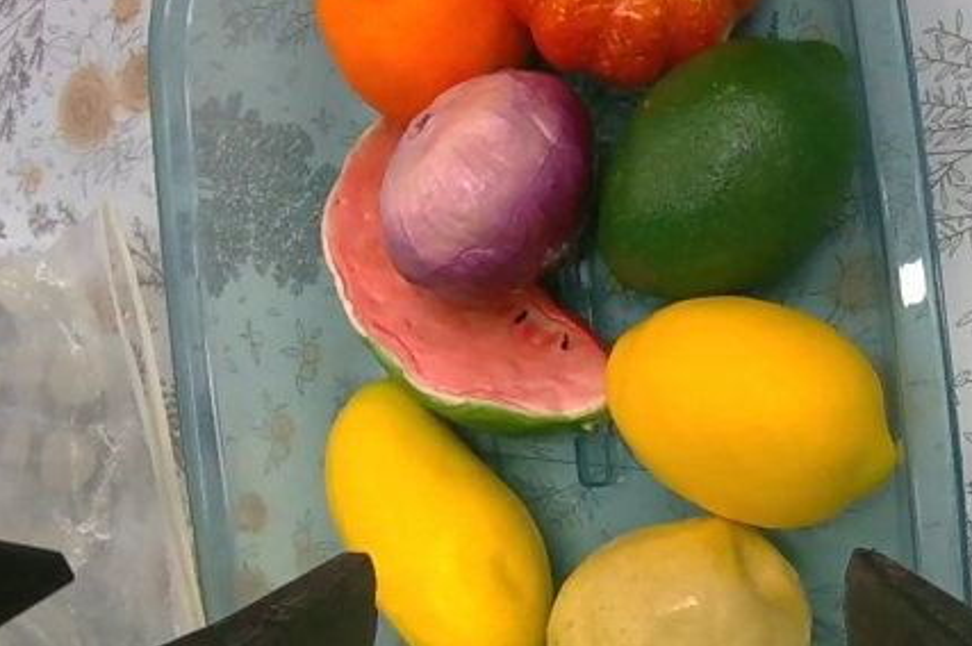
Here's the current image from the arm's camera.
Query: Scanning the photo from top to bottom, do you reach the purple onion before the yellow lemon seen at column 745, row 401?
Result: yes
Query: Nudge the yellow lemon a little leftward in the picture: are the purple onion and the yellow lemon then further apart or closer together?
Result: closer together
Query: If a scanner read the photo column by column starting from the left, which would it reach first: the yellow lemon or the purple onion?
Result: the purple onion
